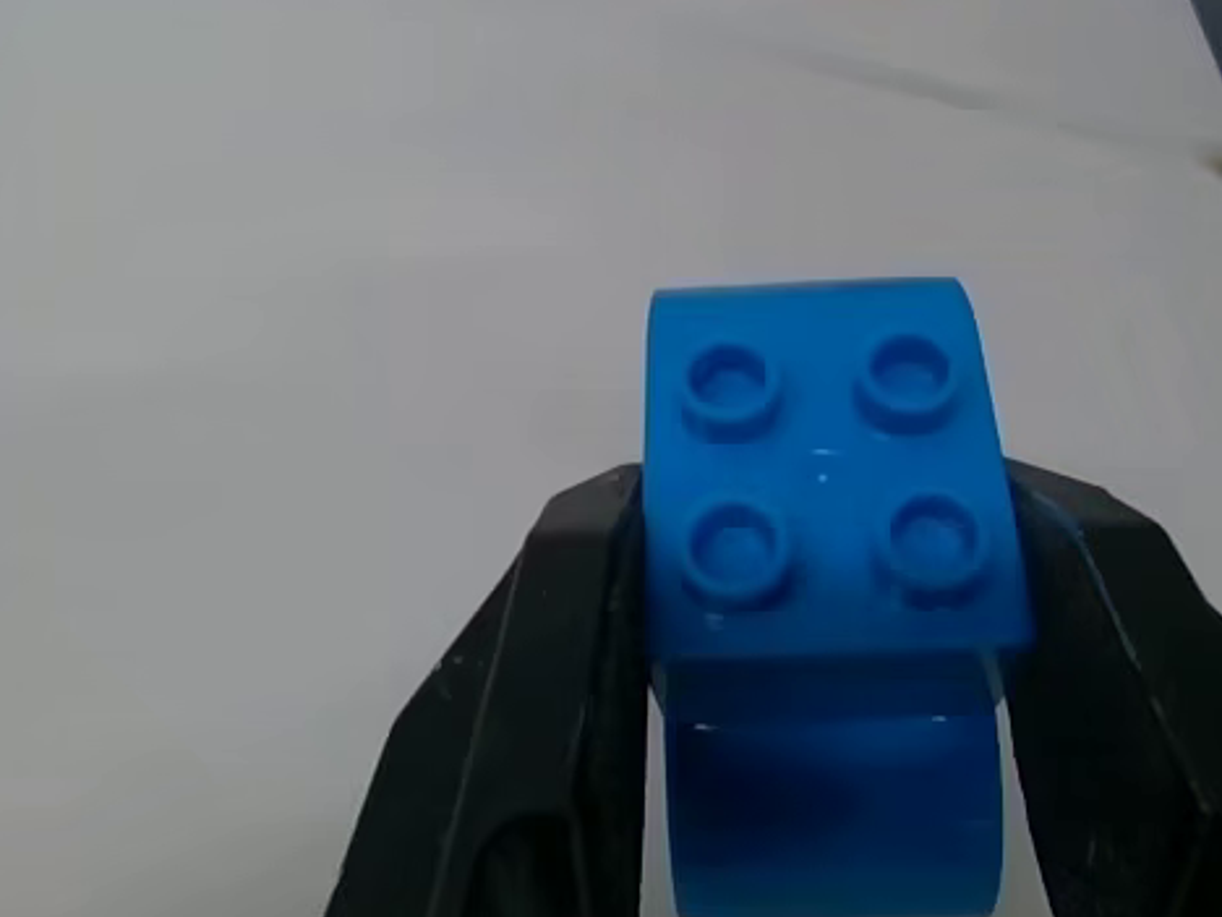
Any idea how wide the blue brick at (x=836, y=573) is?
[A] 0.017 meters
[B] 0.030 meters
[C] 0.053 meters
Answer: B
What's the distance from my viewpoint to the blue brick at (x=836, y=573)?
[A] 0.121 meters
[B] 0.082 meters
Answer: B
